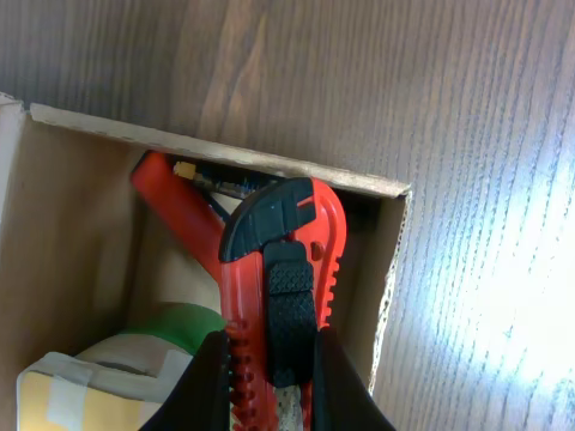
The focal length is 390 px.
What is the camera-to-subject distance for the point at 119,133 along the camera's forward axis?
0.125 m

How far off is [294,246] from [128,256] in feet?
0.535

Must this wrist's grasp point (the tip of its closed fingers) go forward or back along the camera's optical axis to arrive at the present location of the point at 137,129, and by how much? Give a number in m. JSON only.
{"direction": "forward", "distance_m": 0.030}

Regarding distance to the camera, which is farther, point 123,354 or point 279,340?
point 123,354

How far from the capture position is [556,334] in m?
0.203

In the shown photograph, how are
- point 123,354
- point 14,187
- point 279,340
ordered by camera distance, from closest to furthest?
point 279,340 < point 14,187 < point 123,354

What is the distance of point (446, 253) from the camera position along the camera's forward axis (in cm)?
20.8

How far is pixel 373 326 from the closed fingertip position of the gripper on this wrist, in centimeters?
4.3

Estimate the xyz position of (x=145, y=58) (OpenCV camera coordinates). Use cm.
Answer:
(-8.5, -9.4, 22.8)

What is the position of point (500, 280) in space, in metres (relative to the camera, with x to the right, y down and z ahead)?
(0.109, 0.034, 0.205)

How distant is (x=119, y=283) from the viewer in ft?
0.723

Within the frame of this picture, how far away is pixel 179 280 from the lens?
22.9 centimetres

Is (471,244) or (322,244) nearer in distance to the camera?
(322,244)

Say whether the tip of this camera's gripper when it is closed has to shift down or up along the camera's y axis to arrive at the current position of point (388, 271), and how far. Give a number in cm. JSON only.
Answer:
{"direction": "up", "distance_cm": 1.8}

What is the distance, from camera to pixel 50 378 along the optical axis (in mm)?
143

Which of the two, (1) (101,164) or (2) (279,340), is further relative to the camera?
(1) (101,164)

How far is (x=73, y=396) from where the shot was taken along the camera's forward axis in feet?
0.461

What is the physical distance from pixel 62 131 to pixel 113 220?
0.064 meters

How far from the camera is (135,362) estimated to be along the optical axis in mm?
155

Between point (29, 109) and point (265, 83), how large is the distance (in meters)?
0.122

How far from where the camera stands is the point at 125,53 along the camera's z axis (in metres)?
0.229

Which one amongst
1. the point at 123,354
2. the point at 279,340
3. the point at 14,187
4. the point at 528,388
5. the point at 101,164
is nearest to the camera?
the point at 279,340

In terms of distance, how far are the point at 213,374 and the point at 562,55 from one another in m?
0.223

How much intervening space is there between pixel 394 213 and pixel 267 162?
4.4 centimetres

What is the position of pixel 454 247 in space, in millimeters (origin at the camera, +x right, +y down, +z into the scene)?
(87, 17, 208)

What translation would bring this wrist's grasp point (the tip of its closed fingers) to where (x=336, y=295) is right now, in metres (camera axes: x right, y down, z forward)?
(0.033, 0.010, 0.120)

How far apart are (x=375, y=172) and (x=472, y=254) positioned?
6.5 centimetres
